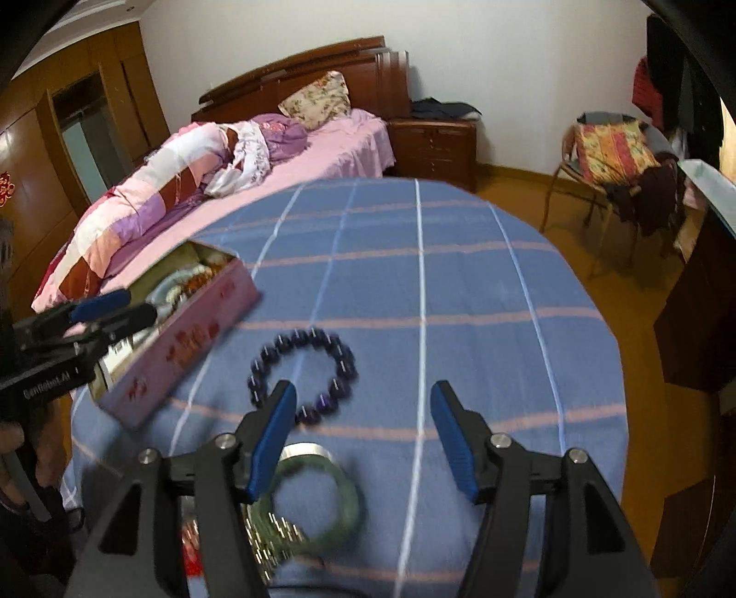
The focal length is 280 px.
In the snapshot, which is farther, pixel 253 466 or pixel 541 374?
pixel 541 374

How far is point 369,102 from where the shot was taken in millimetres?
1422

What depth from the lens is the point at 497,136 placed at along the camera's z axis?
4.934 feet

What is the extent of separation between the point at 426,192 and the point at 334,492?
1.170 ft

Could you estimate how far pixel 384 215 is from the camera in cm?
32.6

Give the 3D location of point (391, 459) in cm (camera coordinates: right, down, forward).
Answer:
(1.9, 8.7, 15.2)

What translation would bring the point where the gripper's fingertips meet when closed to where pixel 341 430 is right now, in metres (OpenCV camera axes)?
(-0.013, 0.038, 0.042)

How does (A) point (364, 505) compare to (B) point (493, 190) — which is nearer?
(A) point (364, 505)

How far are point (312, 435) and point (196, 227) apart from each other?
898mm

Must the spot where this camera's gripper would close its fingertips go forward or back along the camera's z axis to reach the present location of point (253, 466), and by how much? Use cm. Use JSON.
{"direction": "back", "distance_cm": 6.3}

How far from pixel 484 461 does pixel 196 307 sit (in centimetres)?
23.8

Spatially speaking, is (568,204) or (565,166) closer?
(565,166)

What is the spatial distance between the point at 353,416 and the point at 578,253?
147.5 cm

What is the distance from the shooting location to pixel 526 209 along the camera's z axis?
1372 mm

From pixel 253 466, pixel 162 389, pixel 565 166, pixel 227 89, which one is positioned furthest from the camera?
pixel 227 89

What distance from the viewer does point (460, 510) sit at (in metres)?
0.119

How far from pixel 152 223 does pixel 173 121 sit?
101.22 inches

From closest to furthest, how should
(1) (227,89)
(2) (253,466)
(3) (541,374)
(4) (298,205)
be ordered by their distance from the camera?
1. (2) (253,466)
2. (3) (541,374)
3. (4) (298,205)
4. (1) (227,89)

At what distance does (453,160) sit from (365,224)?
4.853ft

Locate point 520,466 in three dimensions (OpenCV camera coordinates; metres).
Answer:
(0.044, 0.041, 0.060)

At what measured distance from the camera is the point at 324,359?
211 mm

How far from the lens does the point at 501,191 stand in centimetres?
154.3

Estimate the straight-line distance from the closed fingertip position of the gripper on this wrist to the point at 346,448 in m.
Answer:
0.059

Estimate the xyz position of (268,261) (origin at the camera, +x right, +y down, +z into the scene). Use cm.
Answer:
(-10.5, -6.2, 31.2)

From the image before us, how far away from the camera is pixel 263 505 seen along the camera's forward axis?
0.139 metres

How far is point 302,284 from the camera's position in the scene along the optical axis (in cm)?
27.5

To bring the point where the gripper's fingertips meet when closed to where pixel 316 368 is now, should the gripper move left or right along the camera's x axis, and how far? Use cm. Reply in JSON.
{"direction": "left", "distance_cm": 3.3}
